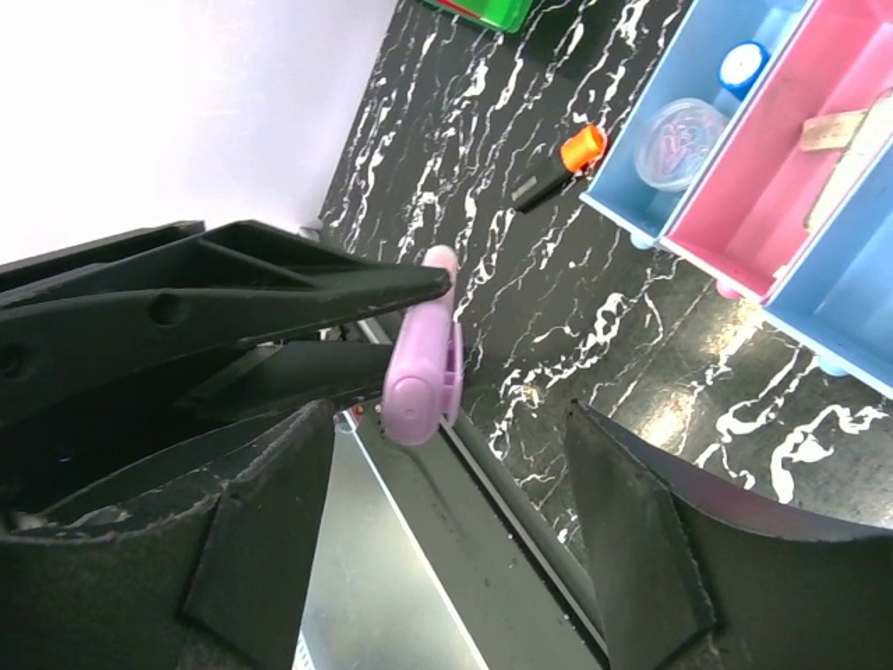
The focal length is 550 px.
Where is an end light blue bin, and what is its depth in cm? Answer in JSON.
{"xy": [715, 27], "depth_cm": 35.4}
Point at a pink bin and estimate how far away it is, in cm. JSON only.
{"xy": [740, 229], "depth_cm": 37.4}
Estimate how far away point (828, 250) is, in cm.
29.4
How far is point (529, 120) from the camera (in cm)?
53.6
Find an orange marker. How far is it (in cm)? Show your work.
Location: (583, 147)
Endpoints: (512, 202), (605, 133)
Span in pixels = sqrt((605 - 512)^2 + (202 - 133)^2) = 116 px
True span: about 10.4 cm
Depth = focal length * true span / span in pixels = 550 * 10.4 / 116 = 49.3 cm
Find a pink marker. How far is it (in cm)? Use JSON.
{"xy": [423, 380], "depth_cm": 12.8}
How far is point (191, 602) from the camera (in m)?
0.069
